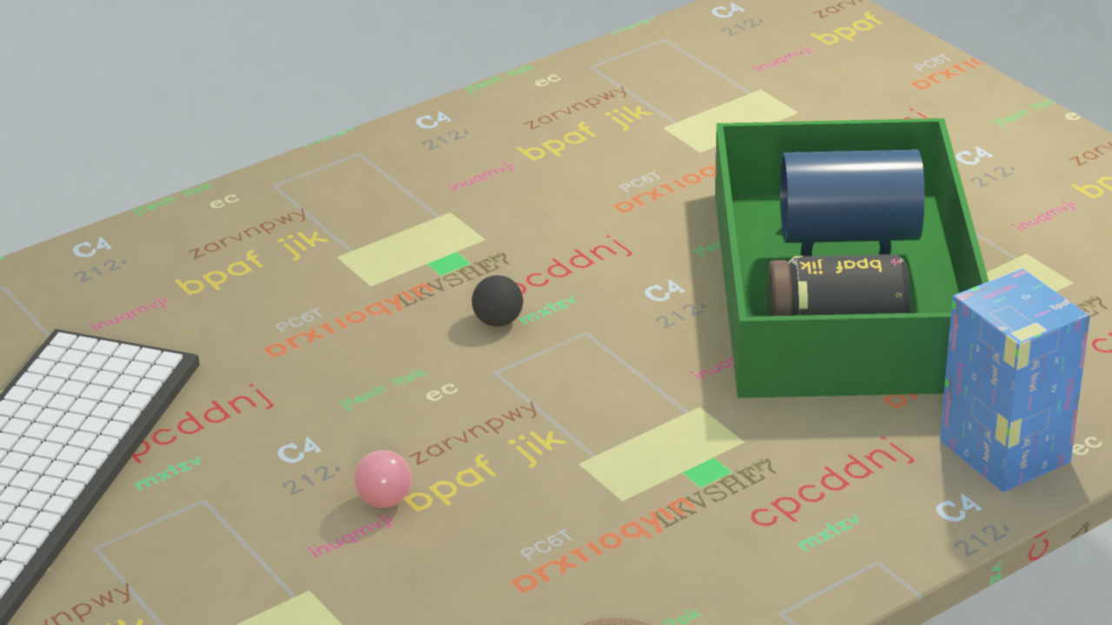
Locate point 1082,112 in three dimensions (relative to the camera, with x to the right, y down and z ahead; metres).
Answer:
(0.781, -0.297, 3.507)

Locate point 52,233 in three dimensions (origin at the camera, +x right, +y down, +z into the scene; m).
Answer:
(-0.704, -0.111, 3.302)

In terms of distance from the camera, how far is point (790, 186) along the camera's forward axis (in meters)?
1.934

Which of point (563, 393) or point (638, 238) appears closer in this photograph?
point (563, 393)

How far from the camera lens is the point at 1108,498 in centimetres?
176.8

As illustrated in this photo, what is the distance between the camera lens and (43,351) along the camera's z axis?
1.915 meters

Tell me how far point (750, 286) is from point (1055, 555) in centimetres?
87.1

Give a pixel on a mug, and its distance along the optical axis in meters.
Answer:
(851, 197), 1.933 meters

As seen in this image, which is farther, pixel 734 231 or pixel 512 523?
pixel 734 231

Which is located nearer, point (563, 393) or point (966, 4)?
point (563, 393)

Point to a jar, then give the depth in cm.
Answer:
[838, 286], 187.6 cm

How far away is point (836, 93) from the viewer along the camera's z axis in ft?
7.413

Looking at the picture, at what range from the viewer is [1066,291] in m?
1.981

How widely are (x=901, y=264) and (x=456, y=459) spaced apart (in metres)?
0.390

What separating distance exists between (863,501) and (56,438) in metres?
0.619

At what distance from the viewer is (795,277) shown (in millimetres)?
1882

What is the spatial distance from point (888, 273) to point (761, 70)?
0.470m

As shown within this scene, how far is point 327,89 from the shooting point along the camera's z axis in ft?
11.855

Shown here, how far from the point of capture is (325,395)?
1.887 m
